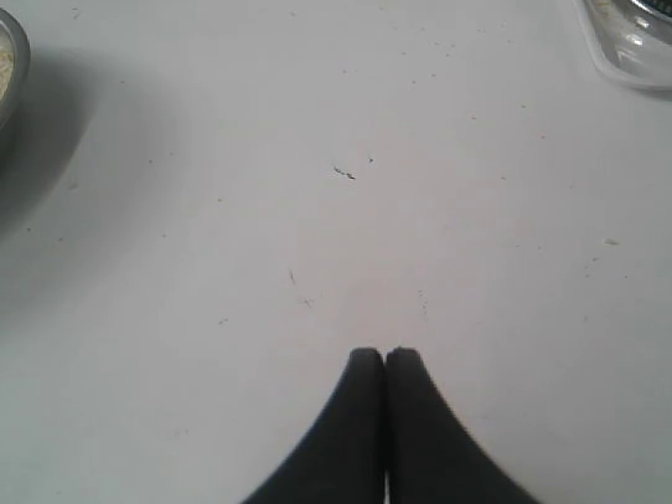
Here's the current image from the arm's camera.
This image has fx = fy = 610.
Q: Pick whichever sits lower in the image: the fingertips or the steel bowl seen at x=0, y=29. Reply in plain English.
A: The fingertips are lower in the image.
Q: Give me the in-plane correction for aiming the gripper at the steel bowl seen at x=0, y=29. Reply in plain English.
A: To face the steel bowl seen at x=0, y=29 head-on, the hand should translate 21.8 centimeters to the left and 5.6 centimeters up.
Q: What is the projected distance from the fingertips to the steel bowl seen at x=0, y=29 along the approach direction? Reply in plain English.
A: The approach depth from the fingertips to the steel bowl seen at x=0, y=29 is about 27.3 centimeters.
